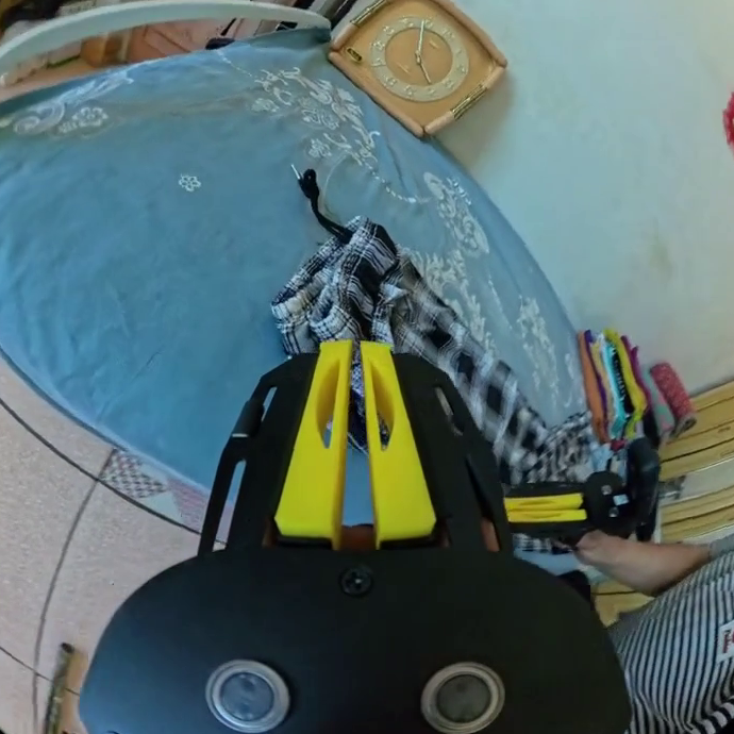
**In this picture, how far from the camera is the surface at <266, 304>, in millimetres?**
287 millimetres

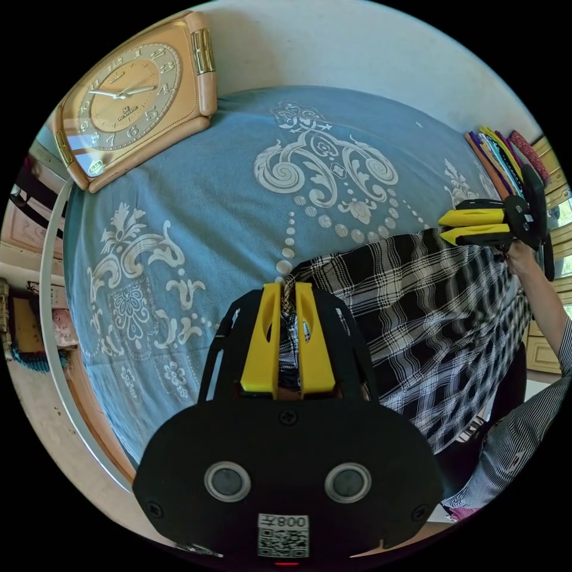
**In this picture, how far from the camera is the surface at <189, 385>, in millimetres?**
210 millimetres

